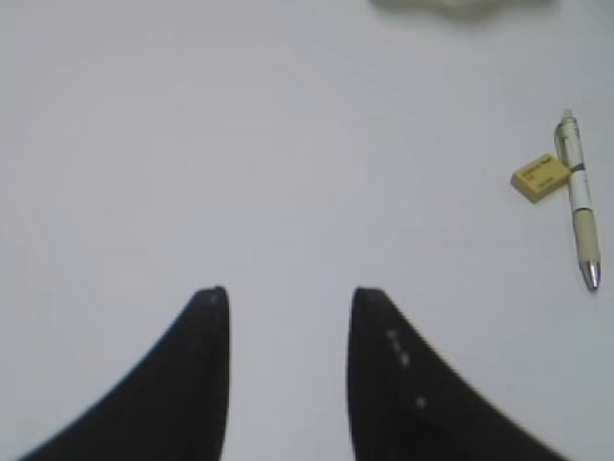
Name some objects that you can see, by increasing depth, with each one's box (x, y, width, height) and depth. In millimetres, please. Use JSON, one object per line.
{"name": "small yellow block", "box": [511, 153, 59, 50], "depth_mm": 430}
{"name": "beige pen", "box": [555, 109, 46, 183], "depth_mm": 447}

